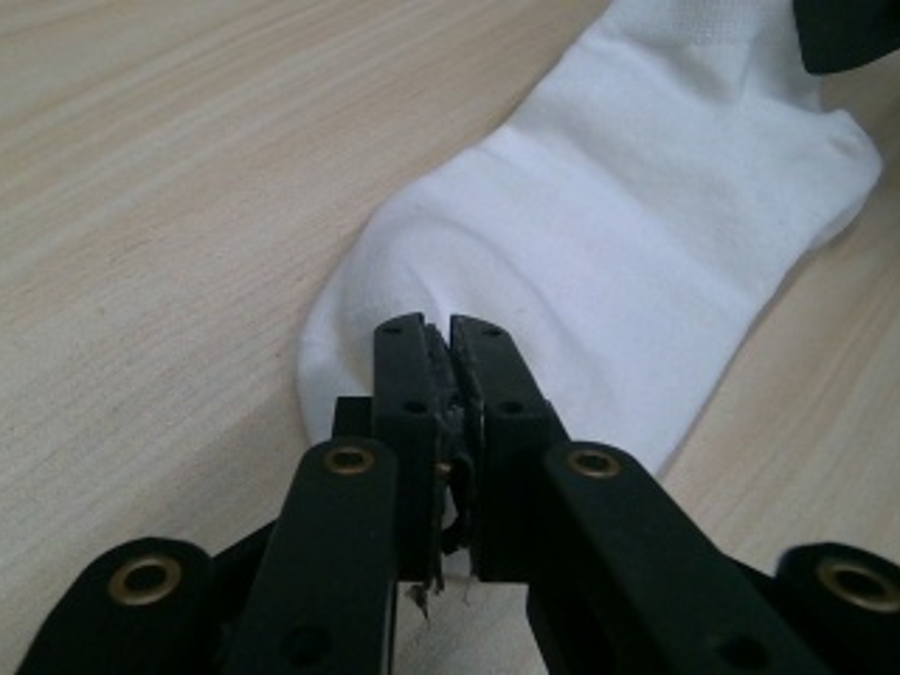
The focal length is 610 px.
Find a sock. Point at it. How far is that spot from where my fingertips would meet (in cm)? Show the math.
Where the fingertips would meet: at (437, 378), depth ≈ 11.4 cm
Sock: at (611, 232), depth ≈ 15.0 cm
Ahead = object depth - fingertip depth = 15.0 - 11.4 = 3.6 cm
Right of the fingertips ≈ 4.6 cm
Down from the fingertips ≈ -3.3 cm
Total distance = sqrt(ahead^2 + right^2 + down^2) = sqrt(3.6^2 + 4.6^2 + (-3.3)^2) = 6.7 cm
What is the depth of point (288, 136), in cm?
15.6
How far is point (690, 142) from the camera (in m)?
0.16
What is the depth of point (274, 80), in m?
0.16
